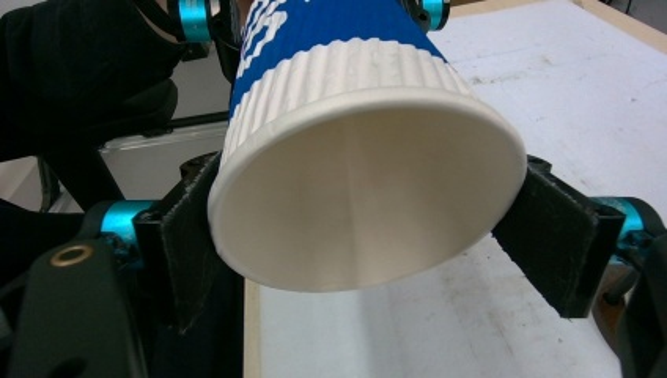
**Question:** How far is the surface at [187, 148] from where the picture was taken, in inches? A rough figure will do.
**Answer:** Estimated at 64 inches.

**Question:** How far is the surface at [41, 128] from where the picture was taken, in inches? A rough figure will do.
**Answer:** Estimated at 13 inches.

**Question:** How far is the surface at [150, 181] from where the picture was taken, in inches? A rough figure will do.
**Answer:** Estimated at 59 inches.

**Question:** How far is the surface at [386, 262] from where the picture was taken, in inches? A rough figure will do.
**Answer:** Estimated at 4 inches.

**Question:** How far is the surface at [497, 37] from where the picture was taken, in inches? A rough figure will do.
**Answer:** Estimated at 20 inches.

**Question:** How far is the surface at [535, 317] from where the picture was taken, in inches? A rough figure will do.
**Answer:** Estimated at 9 inches.

